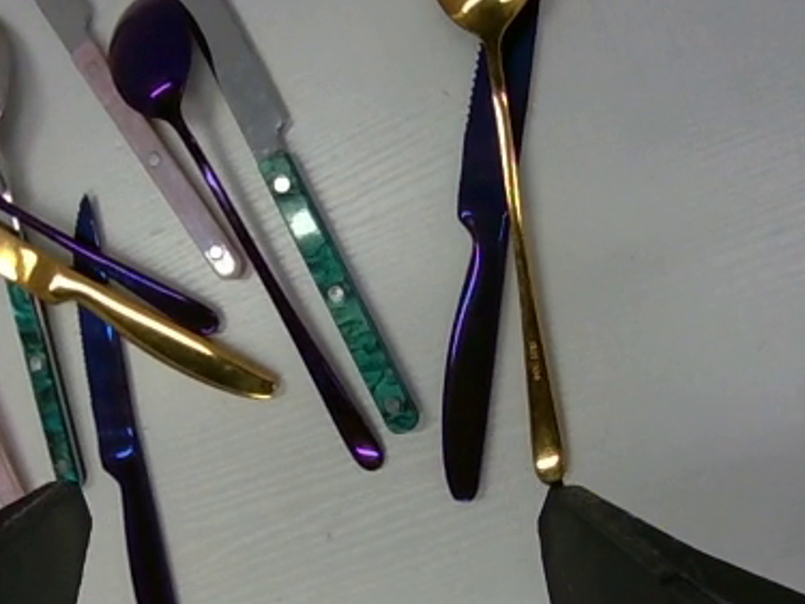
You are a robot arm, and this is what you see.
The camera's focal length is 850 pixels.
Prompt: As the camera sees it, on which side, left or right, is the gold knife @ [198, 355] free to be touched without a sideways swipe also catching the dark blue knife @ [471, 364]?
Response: left

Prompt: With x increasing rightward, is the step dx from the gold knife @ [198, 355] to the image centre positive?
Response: yes

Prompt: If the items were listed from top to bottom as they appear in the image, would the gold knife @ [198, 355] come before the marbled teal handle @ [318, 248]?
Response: no

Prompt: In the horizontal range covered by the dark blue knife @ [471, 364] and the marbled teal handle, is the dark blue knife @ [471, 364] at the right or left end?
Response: right

